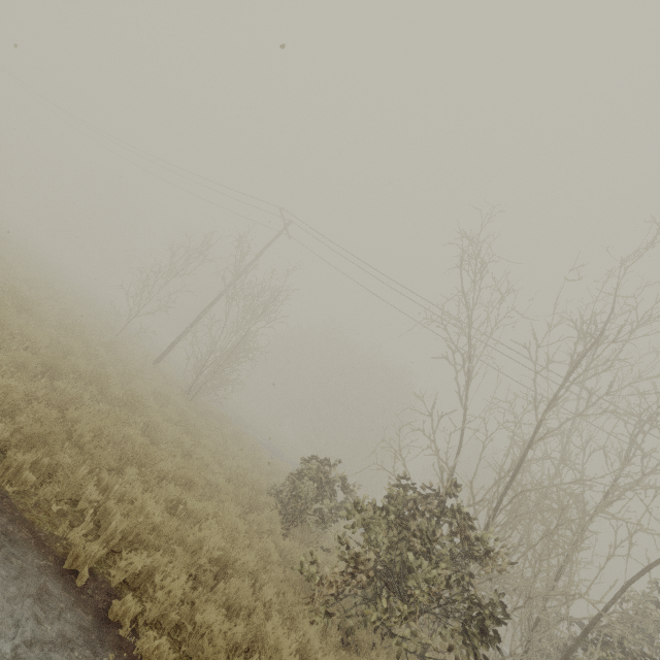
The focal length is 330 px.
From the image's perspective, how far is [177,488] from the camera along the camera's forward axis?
636 centimetres

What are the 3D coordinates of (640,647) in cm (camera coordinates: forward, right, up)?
(927, 874, -891)

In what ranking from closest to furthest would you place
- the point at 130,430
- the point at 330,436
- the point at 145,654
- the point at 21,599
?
1. the point at 21,599
2. the point at 145,654
3. the point at 130,430
4. the point at 330,436

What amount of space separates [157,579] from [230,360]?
1336 centimetres

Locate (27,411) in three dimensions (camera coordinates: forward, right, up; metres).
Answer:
(5.45, -4.99, -1.35)

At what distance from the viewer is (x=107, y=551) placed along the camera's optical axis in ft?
14.2

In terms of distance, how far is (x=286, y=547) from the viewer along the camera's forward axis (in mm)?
7836

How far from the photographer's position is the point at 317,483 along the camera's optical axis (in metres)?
10.2

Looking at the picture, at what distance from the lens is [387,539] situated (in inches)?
256

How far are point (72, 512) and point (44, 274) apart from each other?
20.2 meters

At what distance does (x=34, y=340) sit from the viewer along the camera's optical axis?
8.35 m

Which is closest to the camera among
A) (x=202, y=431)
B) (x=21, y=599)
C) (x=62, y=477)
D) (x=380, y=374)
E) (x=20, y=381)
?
(x=21, y=599)

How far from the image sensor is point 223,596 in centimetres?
489

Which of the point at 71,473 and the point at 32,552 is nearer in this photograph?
the point at 32,552

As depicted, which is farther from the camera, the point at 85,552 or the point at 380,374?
the point at 380,374

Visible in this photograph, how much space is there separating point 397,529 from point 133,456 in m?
5.45

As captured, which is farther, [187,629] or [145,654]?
[187,629]

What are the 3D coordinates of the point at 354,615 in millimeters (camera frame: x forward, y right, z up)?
(6805, 500, -5880)

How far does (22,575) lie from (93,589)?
752 mm
